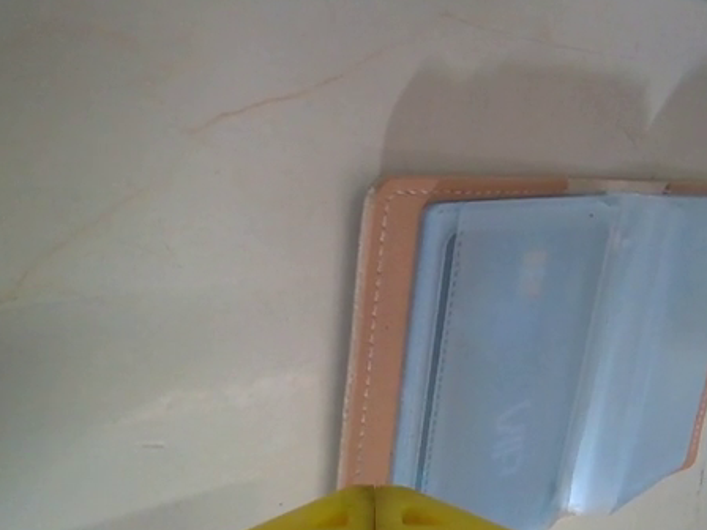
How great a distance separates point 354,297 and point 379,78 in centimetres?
4.1

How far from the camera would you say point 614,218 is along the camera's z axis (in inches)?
5.98

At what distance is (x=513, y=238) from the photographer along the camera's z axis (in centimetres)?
13.2

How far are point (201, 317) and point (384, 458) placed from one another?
0.173 ft

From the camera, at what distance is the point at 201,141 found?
0.098 metres

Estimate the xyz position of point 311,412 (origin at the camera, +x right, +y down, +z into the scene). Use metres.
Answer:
(-0.008, 0.030, 0.124)

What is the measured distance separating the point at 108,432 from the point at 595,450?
13.3 cm

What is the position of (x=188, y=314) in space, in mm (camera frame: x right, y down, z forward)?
(-28, 8, 104)

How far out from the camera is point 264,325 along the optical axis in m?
0.113

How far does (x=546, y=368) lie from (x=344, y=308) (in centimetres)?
5.9

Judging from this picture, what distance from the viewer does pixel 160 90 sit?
9.3 cm

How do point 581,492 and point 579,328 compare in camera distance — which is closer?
point 579,328

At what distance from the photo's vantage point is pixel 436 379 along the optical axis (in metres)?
0.131

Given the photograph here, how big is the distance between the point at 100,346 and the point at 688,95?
0.162 metres

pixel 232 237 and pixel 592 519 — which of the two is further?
pixel 592 519

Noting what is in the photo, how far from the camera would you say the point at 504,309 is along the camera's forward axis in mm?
136

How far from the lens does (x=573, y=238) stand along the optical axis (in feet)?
0.468

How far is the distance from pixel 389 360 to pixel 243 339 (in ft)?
0.102

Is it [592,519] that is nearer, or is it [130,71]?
[130,71]

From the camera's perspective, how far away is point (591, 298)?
0.501 feet

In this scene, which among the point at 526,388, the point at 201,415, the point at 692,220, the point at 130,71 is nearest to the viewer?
the point at 130,71

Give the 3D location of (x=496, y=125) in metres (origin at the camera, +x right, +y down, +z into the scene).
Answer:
(0.030, -0.030, 0.132)

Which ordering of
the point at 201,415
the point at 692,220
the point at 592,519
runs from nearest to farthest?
the point at 201,415 → the point at 692,220 → the point at 592,519
